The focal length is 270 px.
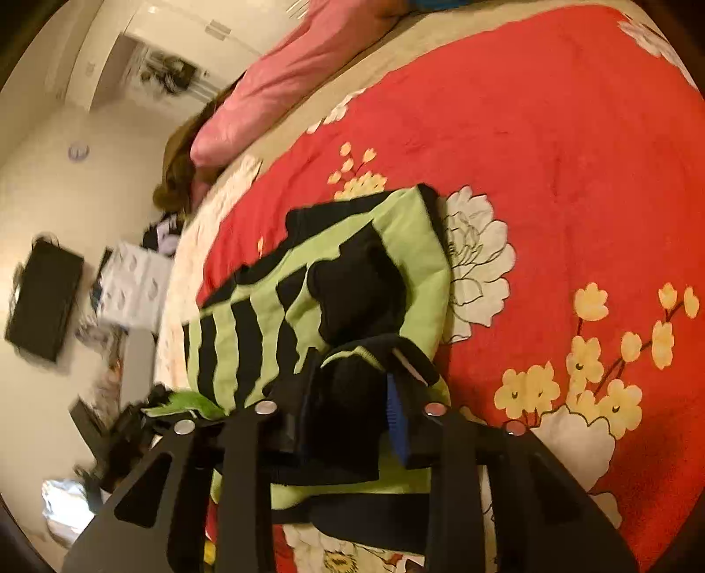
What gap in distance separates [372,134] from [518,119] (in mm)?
165

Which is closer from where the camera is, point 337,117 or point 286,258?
point 286,258

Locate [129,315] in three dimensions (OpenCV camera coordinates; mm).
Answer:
(-1345, 158, 1236)

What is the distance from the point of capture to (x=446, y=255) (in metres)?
0.173

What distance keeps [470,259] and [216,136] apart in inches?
35.61

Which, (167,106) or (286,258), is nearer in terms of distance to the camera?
(286,258)

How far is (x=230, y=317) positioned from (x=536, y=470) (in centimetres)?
32.9

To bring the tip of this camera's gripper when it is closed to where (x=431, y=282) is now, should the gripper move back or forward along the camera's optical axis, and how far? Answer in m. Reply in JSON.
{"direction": "forward", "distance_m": 0.041}

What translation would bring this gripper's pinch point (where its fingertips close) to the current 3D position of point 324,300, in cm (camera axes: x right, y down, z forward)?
(-1.9, -2.9, 5.7)

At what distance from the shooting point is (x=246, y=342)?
0.962 ft

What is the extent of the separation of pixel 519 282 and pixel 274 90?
2.272ft

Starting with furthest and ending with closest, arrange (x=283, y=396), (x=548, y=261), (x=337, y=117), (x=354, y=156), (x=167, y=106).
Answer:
(x=167, y=106)
(x=337, y=117)
(x=354, y=156)
(x=548, y=261)
(x=283, y=396)

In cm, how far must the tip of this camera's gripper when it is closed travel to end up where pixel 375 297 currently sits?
5.4

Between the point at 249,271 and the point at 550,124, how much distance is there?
370mm

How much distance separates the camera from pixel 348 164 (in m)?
0.287

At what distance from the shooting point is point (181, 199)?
92.5 centimetres

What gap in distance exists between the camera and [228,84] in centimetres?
211.6

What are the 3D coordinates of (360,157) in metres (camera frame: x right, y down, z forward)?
(0.011, -0.147, 0.277)

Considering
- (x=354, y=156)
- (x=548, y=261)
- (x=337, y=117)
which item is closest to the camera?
(x=548, y=261)

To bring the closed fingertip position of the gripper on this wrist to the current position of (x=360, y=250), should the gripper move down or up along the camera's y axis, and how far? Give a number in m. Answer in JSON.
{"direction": "up", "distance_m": 0.062}

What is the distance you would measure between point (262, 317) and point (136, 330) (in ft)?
4.988

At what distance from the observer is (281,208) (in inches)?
13.92

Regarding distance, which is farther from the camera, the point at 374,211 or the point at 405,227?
the point at 374,211

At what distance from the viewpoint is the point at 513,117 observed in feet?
0.526

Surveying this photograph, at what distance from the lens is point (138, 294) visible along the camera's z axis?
4.344 ft

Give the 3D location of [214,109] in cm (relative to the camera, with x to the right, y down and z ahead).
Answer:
(-53.2, -70.2, 78.5)

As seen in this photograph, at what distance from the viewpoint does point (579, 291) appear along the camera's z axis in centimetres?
11.0
